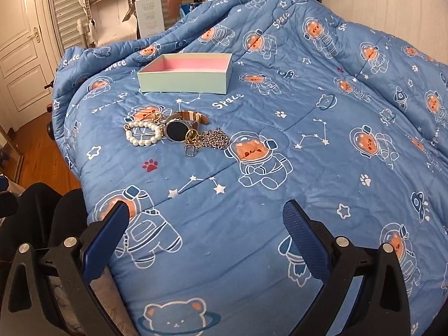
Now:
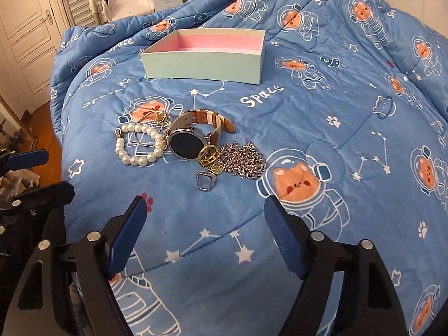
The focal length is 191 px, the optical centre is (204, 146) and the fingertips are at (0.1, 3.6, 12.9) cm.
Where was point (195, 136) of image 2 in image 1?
[183, 123]
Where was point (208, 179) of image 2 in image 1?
[193, 150]
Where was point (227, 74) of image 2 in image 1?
[202, 87]
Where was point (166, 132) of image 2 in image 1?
[162, 124]
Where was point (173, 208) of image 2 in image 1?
[171, 166]
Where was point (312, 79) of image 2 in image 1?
[267, 88]
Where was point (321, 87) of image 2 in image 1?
[273, 93]
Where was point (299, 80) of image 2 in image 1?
[256, 89]
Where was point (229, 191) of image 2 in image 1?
[206, 156]
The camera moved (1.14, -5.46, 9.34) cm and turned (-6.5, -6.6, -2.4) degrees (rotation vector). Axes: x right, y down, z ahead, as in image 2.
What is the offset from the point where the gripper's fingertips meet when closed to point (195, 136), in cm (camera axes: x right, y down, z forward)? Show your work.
In image 1: (183, 123)
Lens distortion: small
Corrected for the turn = (183, 123) rotated by (6.5, 6.6, 2.4) degrees = (206, 100)
Parallax in y = 100 - 136 = -36 px
Pixels from centre = 100 - 146 = -46 px
Depth = (focal length * move down - pixels from centre * move ahead) / parallax = (191 * (-5.46) - (-46) * 9.34) / (-36) = (-1042.86 - (-429.64)) / (-36) = -613.22 / (-36) = 17.0 cm
Right of the camera = (x - centre x) * depth / focal length = (195 - 204) * 17.0 / 191 = -0.8 cm
Down from the camera = (y - centre y) * depth / focal length = (136 - 146) * 17.0 / 191 = -0.9 cm
Offset = (right, down, depth) - fingertips = (-0.8, -0.9, 17.0) - (0.1, 3.6, 12.9) = (-0.9, -4.5, 4.1) cm
Between the fingers? no
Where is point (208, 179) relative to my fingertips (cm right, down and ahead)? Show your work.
In image 1: (193, 150)
Lens distortion: small
Corrected for the turn = (193, 150) rotated by (6.5, 6.6, 2.4) degrees = (215, 128)
Parallax in y = 128 - 179 = -51 px
Pixels from centre = 128 - 146 = -18 px
Depth = (focal length * move down - pixels from centre * move ahead) / parallax = (191 * (-5.46) - (-18) * 9.34) / (-51) = (-1042.86 - (-168.12)) / (-51) = -874.74 / (-51) = 17.2 cm
Right of the camera = (x - centre x) * depth / focal length = (208 - 204) * 17.2 / 191 = 0.4 cm
Down from the camera = (y - centre y) * depth / focal length = (179 - 146) * 17.2 / 191 = 3.0 cm
Offset = (right, down, depth) - fingertips = (0.4, 3.0, 17.2) - (0.1, 3.6, 12.9) = (0.3, -0.6, 4.3) cm
Between the fingers? no
